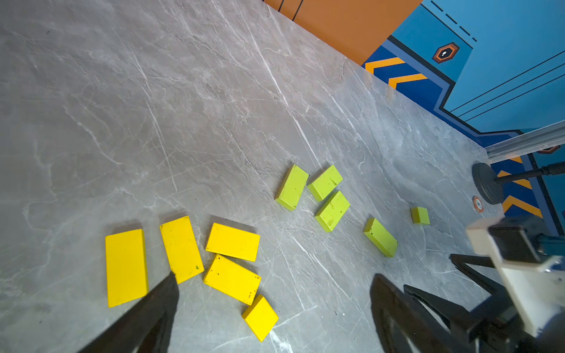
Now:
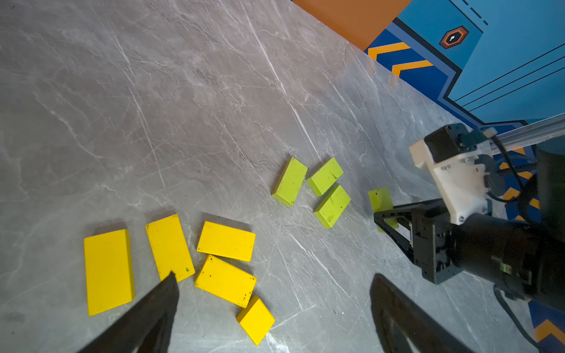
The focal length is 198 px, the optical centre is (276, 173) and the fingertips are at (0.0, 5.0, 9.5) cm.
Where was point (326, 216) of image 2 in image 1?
[326, 220]
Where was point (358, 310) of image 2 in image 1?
[359, 312]
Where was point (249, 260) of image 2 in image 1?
[254, 260]
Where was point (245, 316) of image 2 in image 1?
[250, 313]
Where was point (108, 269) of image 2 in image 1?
[126, 265]
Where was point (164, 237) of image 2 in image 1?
[177, 237]
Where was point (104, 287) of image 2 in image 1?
[122, 282]
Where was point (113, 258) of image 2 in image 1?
[130, 255]
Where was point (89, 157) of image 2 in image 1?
[110, 163]
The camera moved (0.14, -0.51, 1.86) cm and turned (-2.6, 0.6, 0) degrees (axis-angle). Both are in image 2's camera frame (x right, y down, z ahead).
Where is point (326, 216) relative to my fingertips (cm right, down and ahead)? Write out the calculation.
Same point in image 1: (326, 220)
Lens distortion: small
Corrected for the turn = (326, 220) rotated by (2.6, -0.6, 0) degrees = (323, 210)
Disparity in y = 210 - 216 = -6 px, too small to triangulate
Depth by eye ~ 28.2 cm
Right of the camera ~ 7.2 cm
Down from the camera ~ 5.7 cm
Offset = (right, down, depth) - fingertips = (7.2, 5.7, 28.2) - (0.0, 5.0, 9.5) = (7.2, 0.7, 18.7) cm
Between the fingers? no
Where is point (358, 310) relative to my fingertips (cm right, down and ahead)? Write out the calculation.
Same point in image 1: (359, 312)
Lens distortion: small
Corrected for the turn = (359, 312) rotated by (2.6, -0.6, 0) degrees = (354, 298)
Disparity in y = 298 - 310 = -12 px
Pixels from centre = 298 - 173 = 125 px
Depth = (focal length * move down - pixels from centre * move ahead) / disparity = (198 * (-0.51) - 125 * 1.86) / (-12) = (-100.98 - 232.5) / (-12) = -333.48 / (-12) = 27.8 cm
Right of the camera ~ 11.7 cm
Down from the camera ~ 18.0 cm
Offset = (right, down, depth) - fingertips = (11.7, 18.0, 27.8) - (0.0, 5.0, 9.5) = (11.7, 13.0, 18.3) cm
Between the fingers? no
